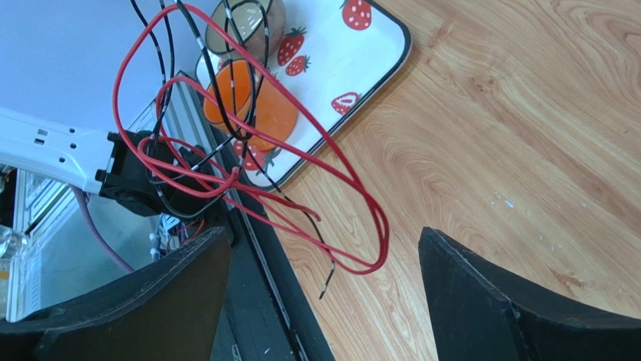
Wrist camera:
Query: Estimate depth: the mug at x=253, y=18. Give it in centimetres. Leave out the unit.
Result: 57.1
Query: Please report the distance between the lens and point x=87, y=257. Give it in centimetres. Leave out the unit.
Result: 71.6
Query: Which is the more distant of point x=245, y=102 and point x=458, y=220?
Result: point x=245, y=102
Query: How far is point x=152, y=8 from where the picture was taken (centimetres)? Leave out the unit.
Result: 66.6
